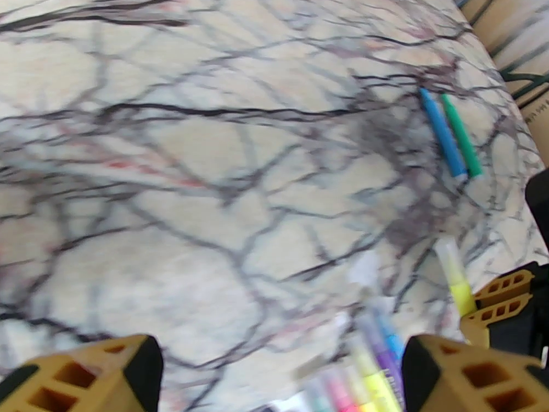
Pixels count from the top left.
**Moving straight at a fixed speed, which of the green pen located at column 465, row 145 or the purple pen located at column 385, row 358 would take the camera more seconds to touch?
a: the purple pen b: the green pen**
b

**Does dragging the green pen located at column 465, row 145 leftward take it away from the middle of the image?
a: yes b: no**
b

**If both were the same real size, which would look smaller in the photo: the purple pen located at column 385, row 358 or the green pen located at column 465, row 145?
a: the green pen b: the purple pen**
a

